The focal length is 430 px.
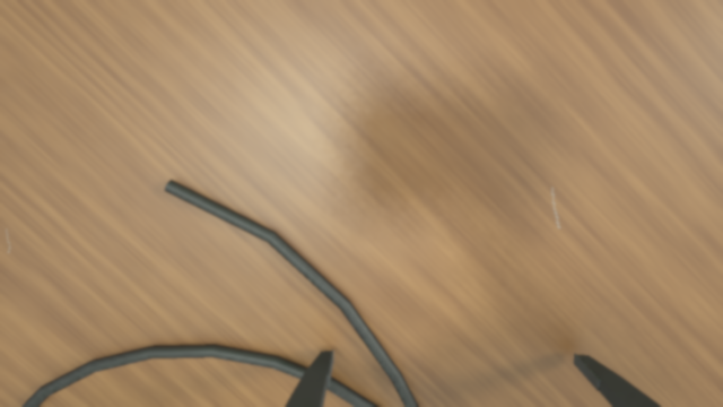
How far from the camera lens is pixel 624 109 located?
0.472 feet

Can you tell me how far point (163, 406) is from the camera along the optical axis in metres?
0.164

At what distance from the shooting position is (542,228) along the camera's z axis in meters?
0.150

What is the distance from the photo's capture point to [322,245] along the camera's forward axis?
0.503 feet

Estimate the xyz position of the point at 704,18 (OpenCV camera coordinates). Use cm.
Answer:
(11.1, -6.0, 13.9)

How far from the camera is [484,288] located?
0.154 m

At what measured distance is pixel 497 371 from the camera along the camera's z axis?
6.23 inches

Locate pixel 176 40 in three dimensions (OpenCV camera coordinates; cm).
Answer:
(-6.2, -5.5, 14.5)

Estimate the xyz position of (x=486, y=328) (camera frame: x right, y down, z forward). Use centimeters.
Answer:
(4.5, 4.5, 15.6)

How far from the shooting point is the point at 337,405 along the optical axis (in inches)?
6.38

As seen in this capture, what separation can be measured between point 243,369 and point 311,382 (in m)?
0.040

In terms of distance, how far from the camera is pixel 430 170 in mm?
149

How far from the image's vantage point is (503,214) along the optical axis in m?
0.150

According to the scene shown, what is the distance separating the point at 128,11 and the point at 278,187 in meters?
0.076
